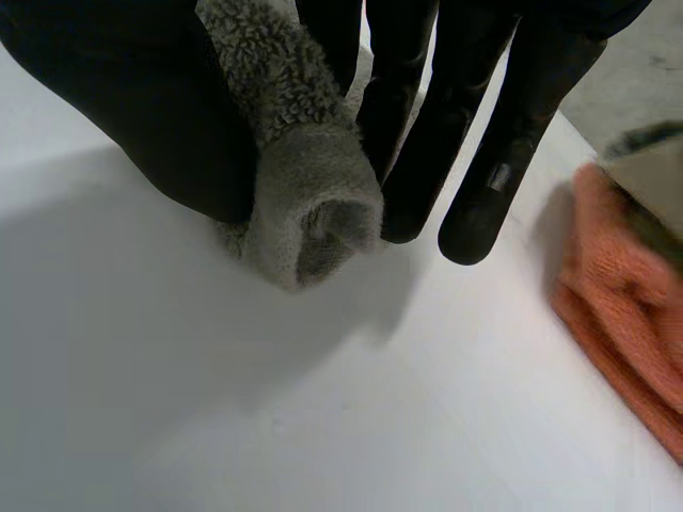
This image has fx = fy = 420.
range to pixel (615, 283): 0.188 m.
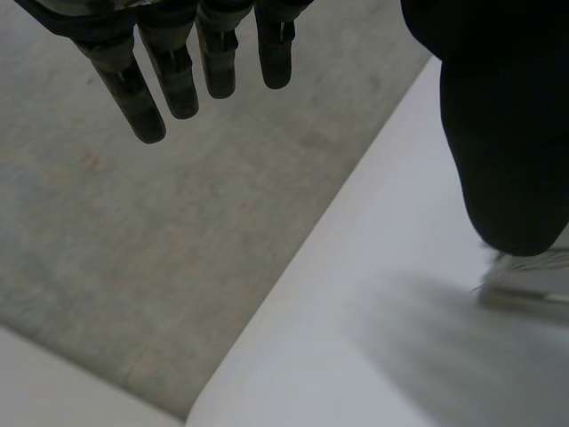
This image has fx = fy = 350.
range to pixel (357, 214): 0.546 m.
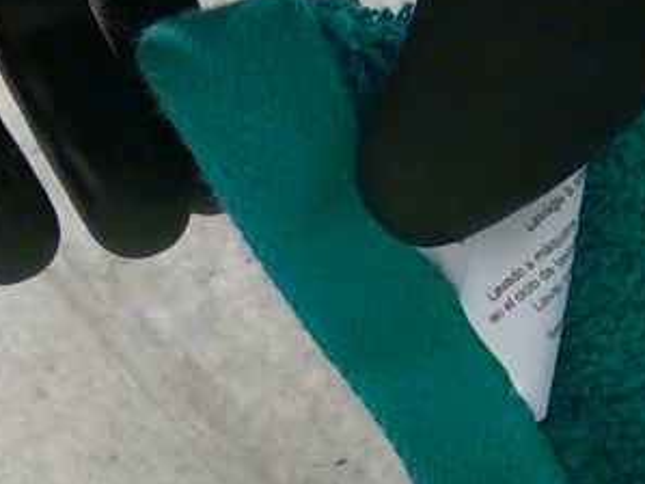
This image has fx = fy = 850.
range to pixel (128, 290): 0.745 m.
